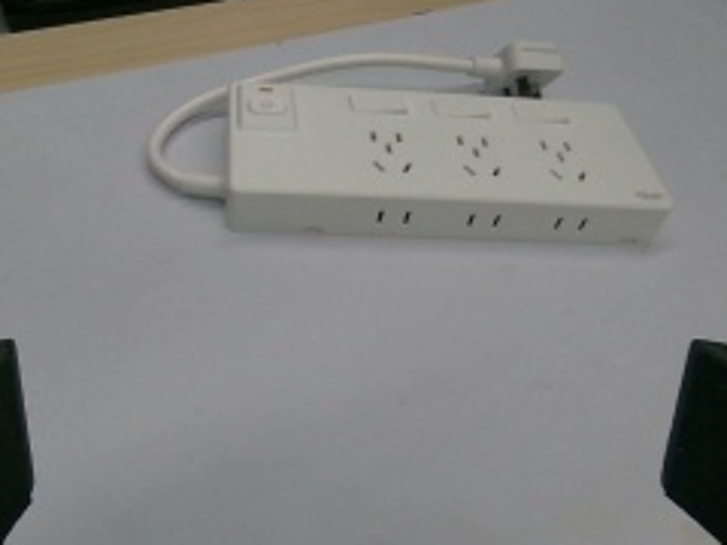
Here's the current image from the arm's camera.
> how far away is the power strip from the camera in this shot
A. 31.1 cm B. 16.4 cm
A.
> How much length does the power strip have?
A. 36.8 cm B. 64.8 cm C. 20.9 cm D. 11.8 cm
C.
